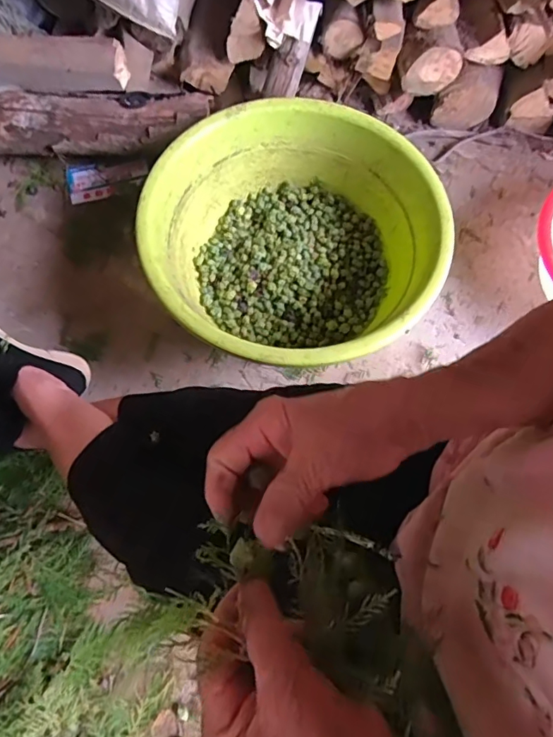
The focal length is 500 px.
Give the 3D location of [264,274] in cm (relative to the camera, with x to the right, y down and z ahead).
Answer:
(-2.3, -16.8, 85.1)

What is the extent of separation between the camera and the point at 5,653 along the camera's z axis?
0.678m

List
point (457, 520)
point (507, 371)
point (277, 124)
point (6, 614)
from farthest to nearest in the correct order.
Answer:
point (277, 124)
point (6, 614)
point (457, 520)
point (507, 371)

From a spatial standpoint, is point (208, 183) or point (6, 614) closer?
point (6, 614)

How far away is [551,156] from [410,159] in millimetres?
391

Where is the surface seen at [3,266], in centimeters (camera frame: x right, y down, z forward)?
(-50.5, -19.1, 88.8)

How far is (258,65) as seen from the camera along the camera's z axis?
96.0 cm

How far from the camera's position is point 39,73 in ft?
2.831

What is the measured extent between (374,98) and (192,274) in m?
0.526

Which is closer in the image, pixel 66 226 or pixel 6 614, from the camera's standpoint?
pixel 6 614

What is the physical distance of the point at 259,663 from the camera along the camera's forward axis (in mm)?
252

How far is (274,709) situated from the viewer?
0.797 ft

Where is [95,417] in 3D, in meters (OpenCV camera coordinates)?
(-0.228, 0.058, 0.625)

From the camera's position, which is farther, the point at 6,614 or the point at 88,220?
the point at 88,220

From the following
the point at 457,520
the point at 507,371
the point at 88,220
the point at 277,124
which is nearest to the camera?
the point at 507,371

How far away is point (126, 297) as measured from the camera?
0.871 meters

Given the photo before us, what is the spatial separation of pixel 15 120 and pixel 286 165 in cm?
48.7

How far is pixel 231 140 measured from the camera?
0.806 metres

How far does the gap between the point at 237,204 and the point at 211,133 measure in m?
0.154

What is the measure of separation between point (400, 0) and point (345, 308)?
505 mm

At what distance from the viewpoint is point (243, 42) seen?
2.655 ft

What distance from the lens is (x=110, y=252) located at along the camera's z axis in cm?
89.4

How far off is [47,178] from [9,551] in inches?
26.87
